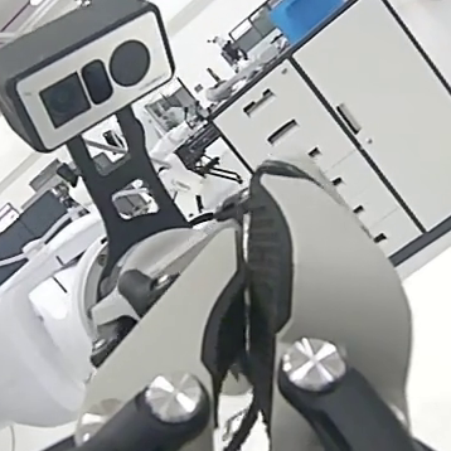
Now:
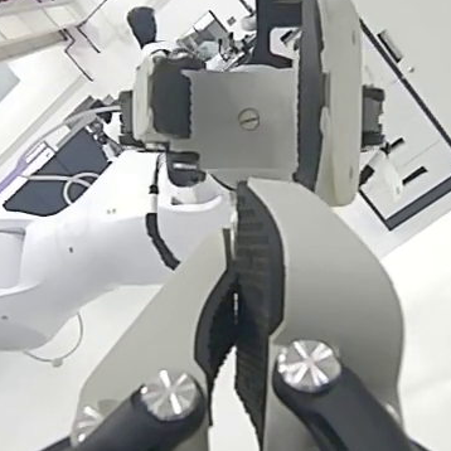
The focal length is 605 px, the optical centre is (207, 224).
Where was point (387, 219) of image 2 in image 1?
hidden
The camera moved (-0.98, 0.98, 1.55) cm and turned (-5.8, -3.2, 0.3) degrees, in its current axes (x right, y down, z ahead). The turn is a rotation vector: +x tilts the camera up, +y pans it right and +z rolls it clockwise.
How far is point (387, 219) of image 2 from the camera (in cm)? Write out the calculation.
Match in image 1: hidden, so can't triangulate
Depth by eye ≈ 269.0 cm
